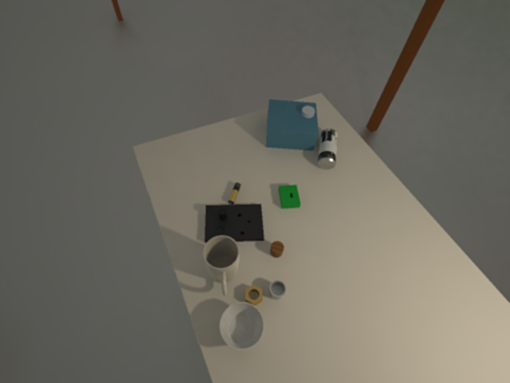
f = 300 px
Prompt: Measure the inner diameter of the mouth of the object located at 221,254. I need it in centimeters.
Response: 7 cm

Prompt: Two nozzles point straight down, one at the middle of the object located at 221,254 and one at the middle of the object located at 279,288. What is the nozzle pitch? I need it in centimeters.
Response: 14 cm

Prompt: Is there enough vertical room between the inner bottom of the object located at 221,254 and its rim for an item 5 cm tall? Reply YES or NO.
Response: YES

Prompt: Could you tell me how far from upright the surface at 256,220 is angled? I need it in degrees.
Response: 90°

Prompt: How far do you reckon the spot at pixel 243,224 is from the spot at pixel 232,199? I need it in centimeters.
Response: 8 cm

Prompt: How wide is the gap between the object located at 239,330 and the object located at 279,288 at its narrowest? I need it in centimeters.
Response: 5 cm

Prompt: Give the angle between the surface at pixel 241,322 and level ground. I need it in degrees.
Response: 0°

